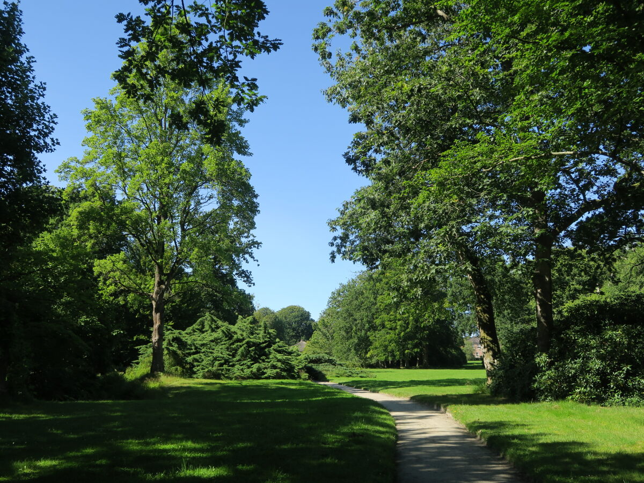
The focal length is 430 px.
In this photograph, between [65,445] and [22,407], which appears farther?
[22,407]

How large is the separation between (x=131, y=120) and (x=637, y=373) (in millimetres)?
26345

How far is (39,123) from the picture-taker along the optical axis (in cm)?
1695

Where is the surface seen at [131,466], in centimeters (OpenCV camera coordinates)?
(-273, 323, 620)

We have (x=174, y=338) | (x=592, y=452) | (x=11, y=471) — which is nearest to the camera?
(x=11, y=471)

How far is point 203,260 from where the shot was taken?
931 inches

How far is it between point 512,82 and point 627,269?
37.2 metres

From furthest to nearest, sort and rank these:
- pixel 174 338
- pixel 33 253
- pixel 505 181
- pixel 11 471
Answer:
pixel 174 338 > pixel 33 253 > pixel 505 181 > pixel 11 471

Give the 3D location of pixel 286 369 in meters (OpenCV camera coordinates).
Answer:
(-2.40, 8.75, 29.59)

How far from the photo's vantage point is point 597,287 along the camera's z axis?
18938mm

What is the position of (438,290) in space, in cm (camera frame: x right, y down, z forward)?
(549, 229, 2038)

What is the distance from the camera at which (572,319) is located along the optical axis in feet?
49.6

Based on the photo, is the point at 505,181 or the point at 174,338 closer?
the point at 505,181

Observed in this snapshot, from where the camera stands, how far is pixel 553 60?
8.95m

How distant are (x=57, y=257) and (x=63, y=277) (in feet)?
2.69

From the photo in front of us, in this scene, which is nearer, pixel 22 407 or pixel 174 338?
pixel 22 407

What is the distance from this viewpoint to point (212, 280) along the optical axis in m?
24.0

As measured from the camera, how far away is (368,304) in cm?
6275

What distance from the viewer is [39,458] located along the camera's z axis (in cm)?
660

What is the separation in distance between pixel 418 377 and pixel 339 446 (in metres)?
32.7

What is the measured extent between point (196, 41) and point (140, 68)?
3.53 feet

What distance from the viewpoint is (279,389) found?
21094mm

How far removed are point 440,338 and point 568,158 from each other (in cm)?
5423
